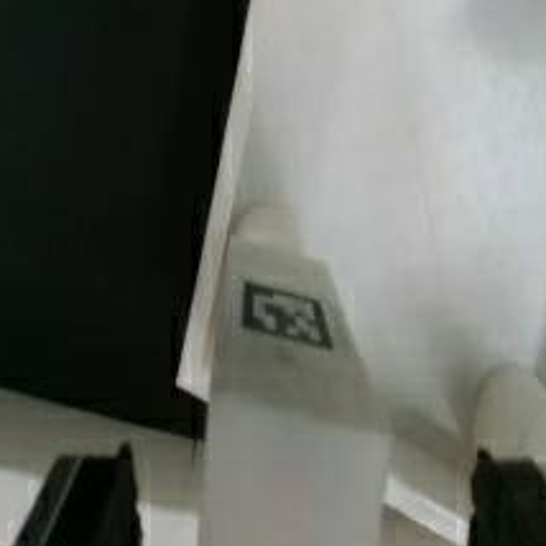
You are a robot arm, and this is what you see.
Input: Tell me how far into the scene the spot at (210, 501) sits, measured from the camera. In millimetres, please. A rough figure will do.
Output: 67
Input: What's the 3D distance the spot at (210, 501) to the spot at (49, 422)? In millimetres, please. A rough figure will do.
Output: 127
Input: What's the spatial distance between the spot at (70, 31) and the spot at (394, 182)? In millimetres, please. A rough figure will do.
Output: 128
